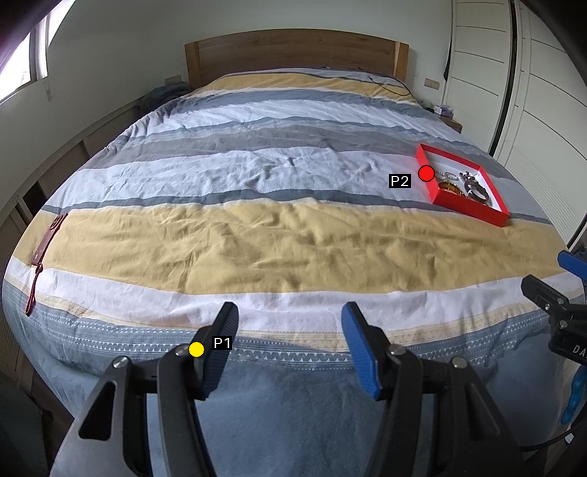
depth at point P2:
40.0 centimetres.
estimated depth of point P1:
7.4 centimetres.
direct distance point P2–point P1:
50.1 centimetres.
